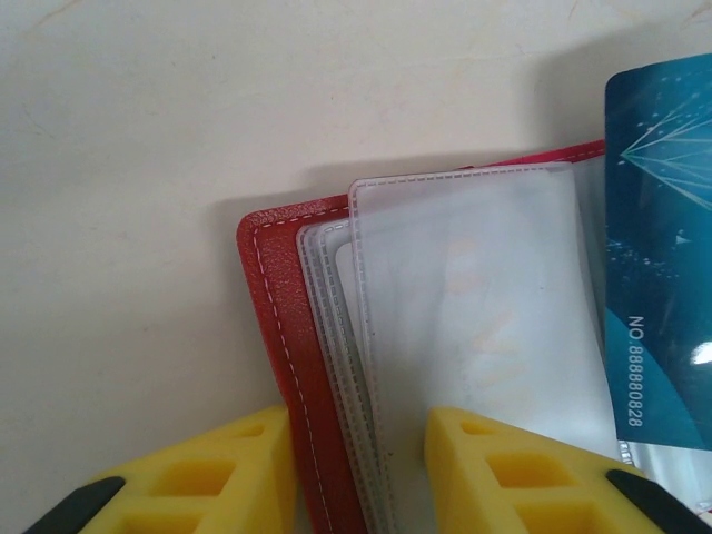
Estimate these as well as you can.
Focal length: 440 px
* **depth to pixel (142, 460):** 69 millimetres
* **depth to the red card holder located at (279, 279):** 90 millimetres
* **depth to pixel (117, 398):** 90 millimetres
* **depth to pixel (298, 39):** 101 millimetres
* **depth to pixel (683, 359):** 95 millimetres
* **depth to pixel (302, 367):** 91 millimetres
